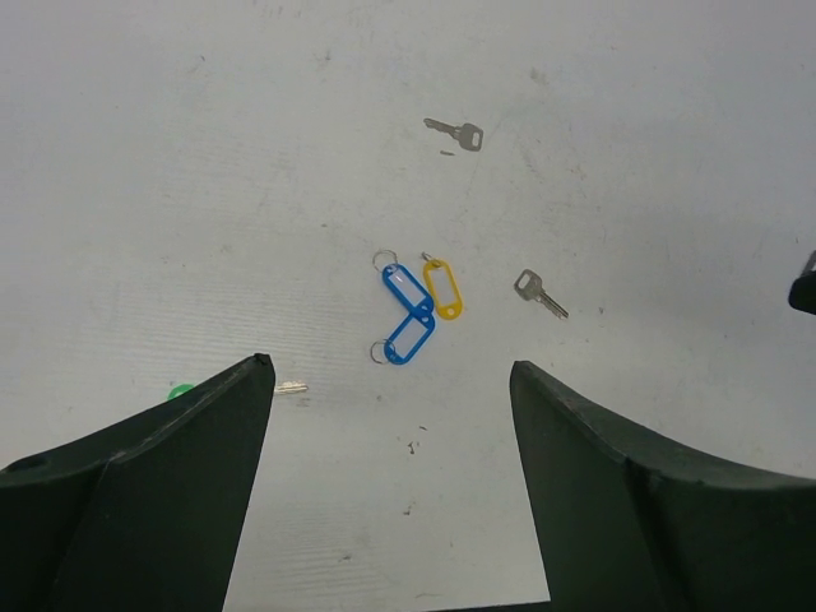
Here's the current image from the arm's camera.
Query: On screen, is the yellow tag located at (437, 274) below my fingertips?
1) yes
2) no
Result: 2
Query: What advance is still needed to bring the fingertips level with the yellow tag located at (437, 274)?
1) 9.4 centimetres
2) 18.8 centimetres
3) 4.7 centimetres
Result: 2
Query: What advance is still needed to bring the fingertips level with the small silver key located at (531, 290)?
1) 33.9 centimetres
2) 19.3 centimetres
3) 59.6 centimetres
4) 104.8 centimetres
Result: 2
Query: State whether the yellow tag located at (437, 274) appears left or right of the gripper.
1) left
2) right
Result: 2
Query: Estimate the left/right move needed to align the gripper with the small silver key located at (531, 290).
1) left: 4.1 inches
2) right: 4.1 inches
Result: 2
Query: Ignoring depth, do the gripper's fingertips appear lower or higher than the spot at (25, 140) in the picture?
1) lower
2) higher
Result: 1
